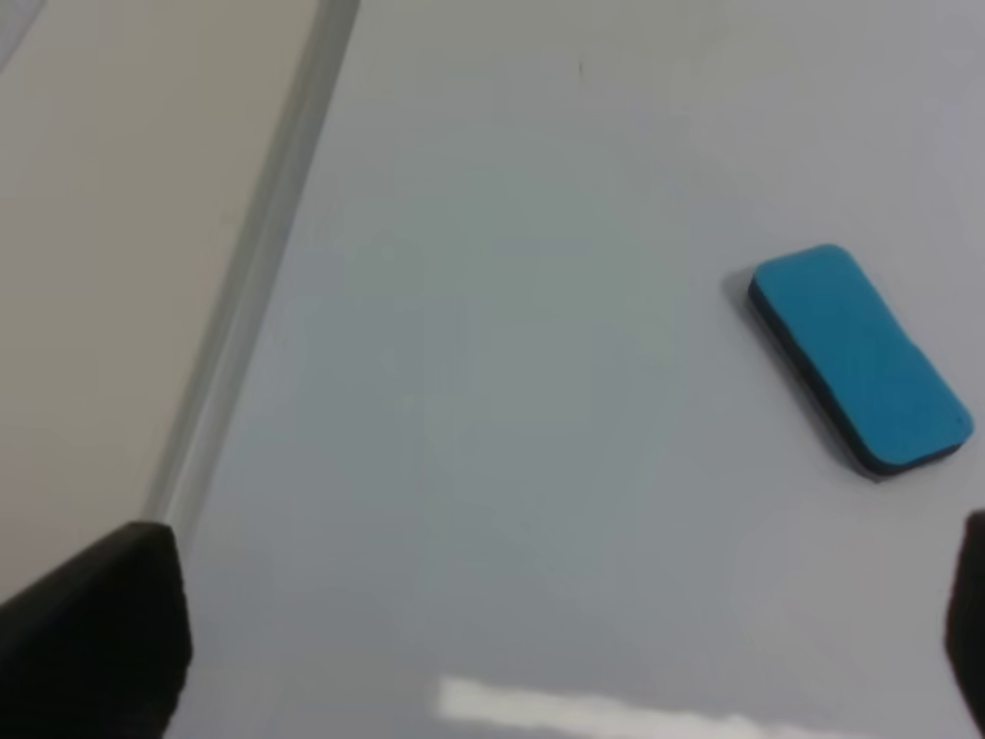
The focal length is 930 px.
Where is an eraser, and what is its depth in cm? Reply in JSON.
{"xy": [861, 359], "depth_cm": 30.8}
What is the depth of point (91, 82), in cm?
40.4
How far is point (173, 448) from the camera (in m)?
0.318
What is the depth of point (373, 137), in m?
0.385
